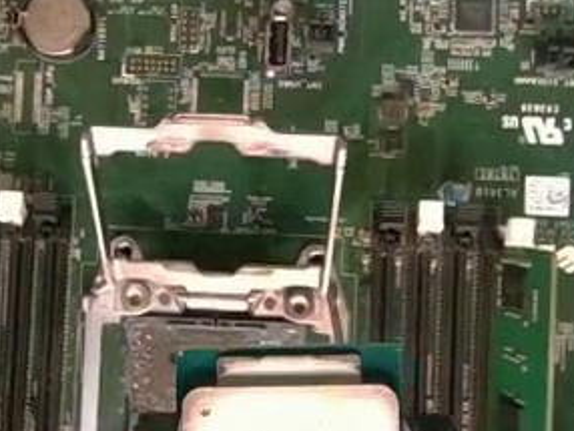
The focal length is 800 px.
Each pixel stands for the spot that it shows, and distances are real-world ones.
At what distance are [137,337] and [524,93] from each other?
13.2 centimetres

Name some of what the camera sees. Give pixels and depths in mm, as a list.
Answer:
- cpu cover [213, 133]: 228 mm

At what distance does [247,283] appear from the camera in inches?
8.85

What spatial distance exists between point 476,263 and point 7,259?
13.4cm

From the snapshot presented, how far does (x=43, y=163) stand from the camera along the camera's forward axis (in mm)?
230

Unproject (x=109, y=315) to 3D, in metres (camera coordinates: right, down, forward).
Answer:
(-0.051, 0.028, 0.230)

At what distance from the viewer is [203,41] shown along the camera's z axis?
23.1 centimetres

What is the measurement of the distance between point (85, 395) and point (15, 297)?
35mm

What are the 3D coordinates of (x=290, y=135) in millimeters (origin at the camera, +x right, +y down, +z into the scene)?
(1, -23, 227)

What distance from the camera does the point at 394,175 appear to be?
234 millimetres

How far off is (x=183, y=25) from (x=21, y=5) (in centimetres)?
4.9

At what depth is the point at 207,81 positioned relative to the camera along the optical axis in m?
0.23

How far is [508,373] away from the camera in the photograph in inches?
8.69

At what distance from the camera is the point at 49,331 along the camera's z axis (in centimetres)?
23.0

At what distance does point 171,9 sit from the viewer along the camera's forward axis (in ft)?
0.76
